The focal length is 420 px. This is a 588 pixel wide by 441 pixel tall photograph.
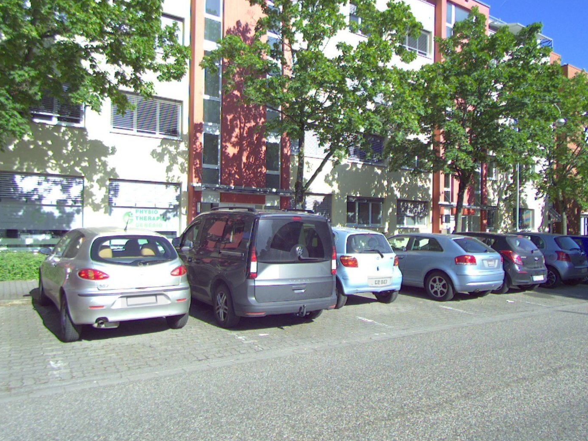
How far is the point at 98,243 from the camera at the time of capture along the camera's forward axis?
5.51 m

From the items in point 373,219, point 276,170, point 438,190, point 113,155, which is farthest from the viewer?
point 438,190

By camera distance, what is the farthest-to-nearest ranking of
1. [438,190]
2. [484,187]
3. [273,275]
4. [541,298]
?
1. [484,187]
2. [438,190]
3. [541,298]
4. [273,275]

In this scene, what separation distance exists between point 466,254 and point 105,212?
1275cm

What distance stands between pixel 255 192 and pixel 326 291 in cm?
1281

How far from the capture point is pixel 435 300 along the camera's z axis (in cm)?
904

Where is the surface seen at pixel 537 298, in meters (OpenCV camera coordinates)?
(5.44, 1.69, 10.05)

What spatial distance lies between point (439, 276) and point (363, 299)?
194cm

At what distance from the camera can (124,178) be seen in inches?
638

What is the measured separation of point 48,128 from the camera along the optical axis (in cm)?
1446

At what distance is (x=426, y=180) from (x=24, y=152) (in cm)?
2189

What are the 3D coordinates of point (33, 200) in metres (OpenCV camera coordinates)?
(-9.43, -0.70, 14.39)

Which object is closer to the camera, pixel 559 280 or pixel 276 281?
pixel 276 281

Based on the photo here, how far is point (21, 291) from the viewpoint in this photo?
295 inches

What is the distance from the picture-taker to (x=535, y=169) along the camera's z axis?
97.5ft

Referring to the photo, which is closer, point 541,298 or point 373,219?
point 541,298

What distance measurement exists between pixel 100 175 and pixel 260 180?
6.92 metres

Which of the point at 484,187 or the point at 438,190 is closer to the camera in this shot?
the point at 438,190

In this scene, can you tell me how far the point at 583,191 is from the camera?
27.4 metres

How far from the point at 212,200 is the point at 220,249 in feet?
44.6

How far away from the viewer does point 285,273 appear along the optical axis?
20.4 feet

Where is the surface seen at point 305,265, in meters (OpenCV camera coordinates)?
(0.16, 0.65, 6.35)

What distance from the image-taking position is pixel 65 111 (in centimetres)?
1497
